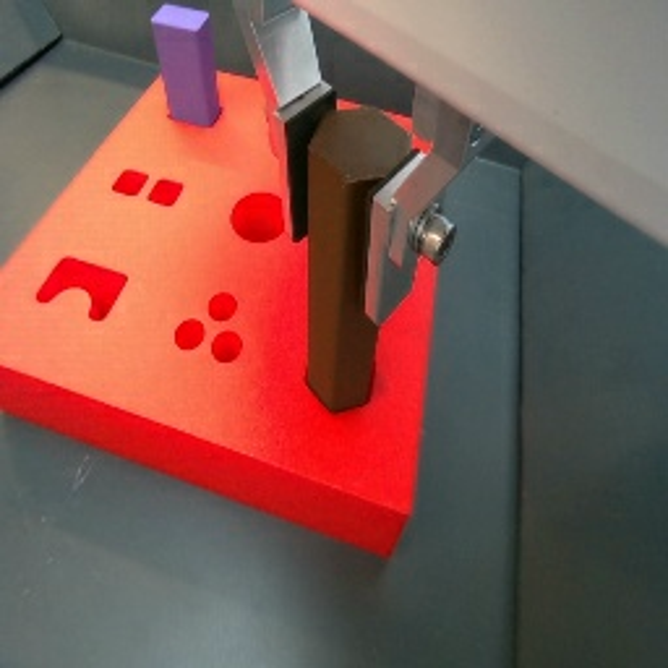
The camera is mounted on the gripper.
How much further away from here is the surface at (591,374) than the surface at (290,486)? (in centimeters)
approximately 3.8 cm

Which has more distance from the camera: the surface at (163,126) or the surface at (251,468)?
the surface at (163,126)

If I'm looking through this camera, how far away is the surface at (126,165)? (in centimeters)
approximately 26.5 cm

Distance of the surface at (147,116) from the lens? (in centimeters)
approximately 29.3 cm

